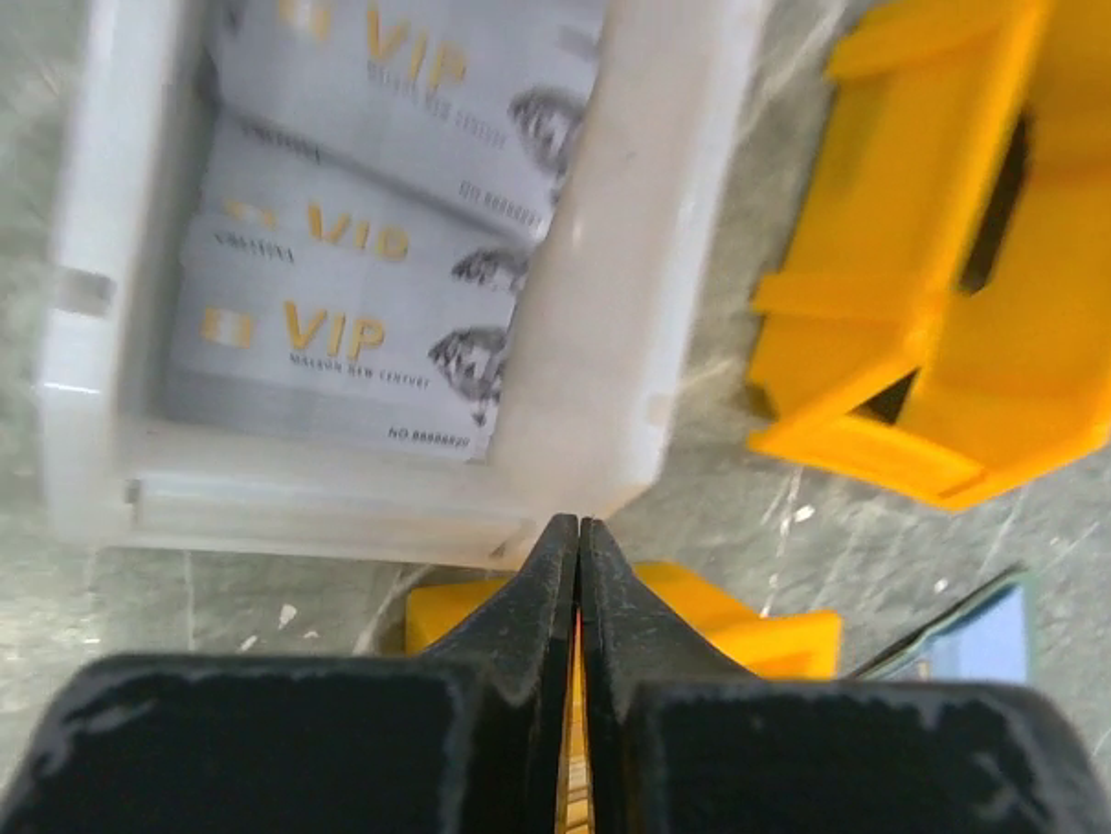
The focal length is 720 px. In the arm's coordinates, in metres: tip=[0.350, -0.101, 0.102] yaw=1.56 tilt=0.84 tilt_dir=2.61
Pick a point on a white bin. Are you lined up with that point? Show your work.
White bin: pixel (133, 478)
Spot straight below the gripper: (472, 467)
Error right in the image ≈ -0.083 m
Error up in the image ≈ 0.011 m
Image right, in the arm's axes = (cos(yaw), sin(yaw)) = (cos(1.56), sin(1.56)) = (0.011, 1.000)
Image up, in the arm's axes = (-sin(yaw), cos(yaw)) = (-1.000, 0.011)
Move = error right × image right + error up × image up = -0.083 × (0.011, 1.000) + 0.011 × (-1.000, 0.011) = (-0.012, -0.083) m
New position = tip + move = (0.350, -0.101) + (-0.012, -0.083) = (0.338, -0.184) m
Length of the move = √((-0.012)² + (-0.083)²) = 0.084 m
Lined up (within 0.02 m)? 0.084 ≥ 0.02, so no
